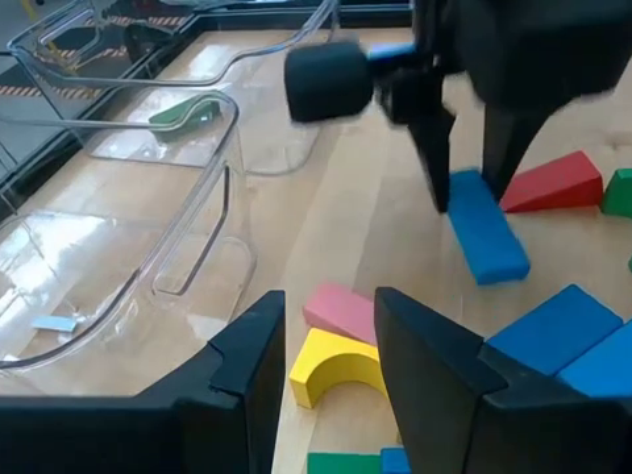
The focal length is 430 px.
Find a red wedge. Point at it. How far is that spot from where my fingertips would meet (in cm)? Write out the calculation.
Where the fingertips would meet: at (328, 316), depth ≈ 11.0 cm
Red wedge: at (549, 184), depth ≈ 27.5 cm
Ahead = object depth - fingertip depth = 27.5 - 11.0 = 16.5 cm
Right of the fingertips ≈ 15.9 cm
Down from the fingertips ≈ -5.6 cm
Distance = sqrt(ahead^2 + right^2 + down^2) = sqrt(16.5^2 + 15.9^2 + (-5.6)^2) = 23.6 cm
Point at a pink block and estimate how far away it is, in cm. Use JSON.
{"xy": [341, 312], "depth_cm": 22.8}
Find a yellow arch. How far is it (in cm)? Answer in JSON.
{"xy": [333, 369], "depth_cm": 20.5}
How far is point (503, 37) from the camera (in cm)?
13.5
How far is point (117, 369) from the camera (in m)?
0.24
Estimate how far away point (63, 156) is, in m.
0.40
